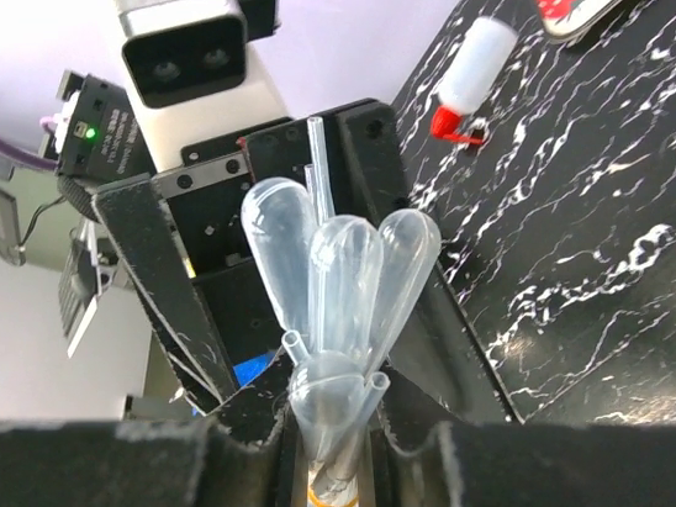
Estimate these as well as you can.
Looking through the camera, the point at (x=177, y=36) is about 6.2 in away.
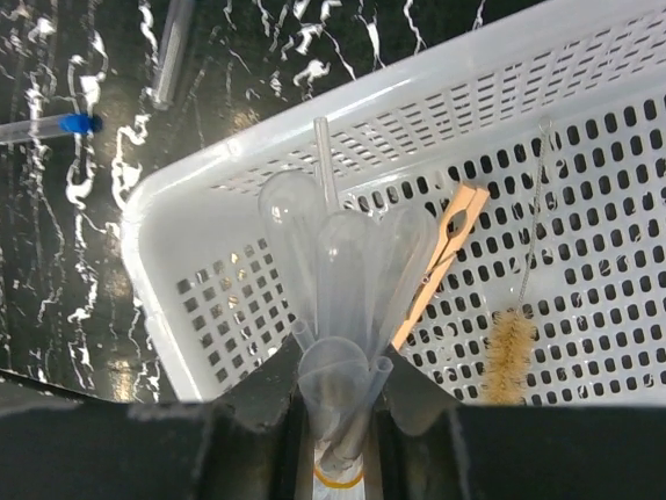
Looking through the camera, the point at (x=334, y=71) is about 10.7 in away.
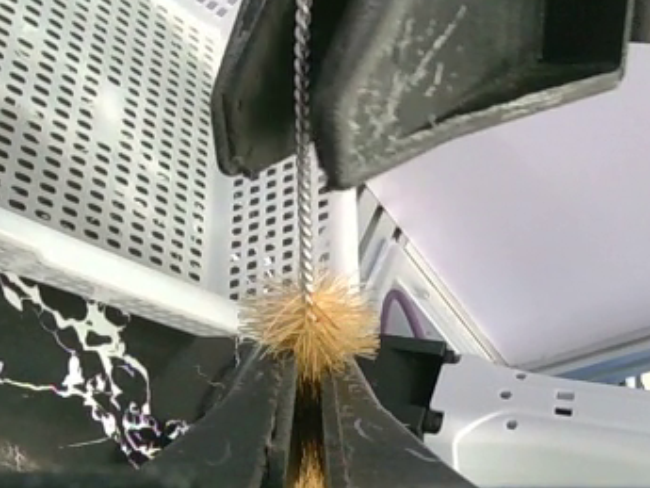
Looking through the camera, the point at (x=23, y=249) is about 12.1 in away.
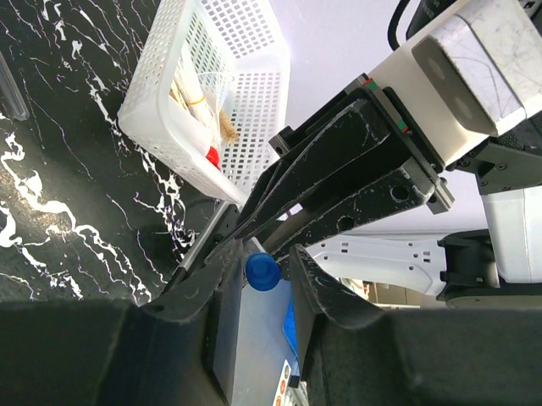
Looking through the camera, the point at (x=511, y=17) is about 3.9 in away.
